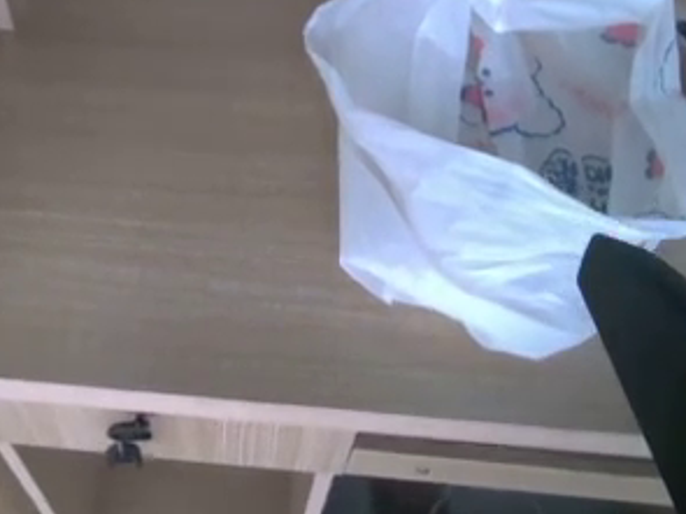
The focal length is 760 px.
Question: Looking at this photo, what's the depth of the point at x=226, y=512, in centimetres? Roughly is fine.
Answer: 98

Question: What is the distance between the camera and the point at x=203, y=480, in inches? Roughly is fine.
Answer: 39

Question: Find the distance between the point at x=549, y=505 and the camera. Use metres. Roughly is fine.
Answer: 1.16

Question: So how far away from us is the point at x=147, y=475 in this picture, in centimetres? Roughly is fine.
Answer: 99

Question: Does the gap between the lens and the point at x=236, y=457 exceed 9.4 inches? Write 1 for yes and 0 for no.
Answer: 1

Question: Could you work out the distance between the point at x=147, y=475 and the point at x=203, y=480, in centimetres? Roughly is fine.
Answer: 7

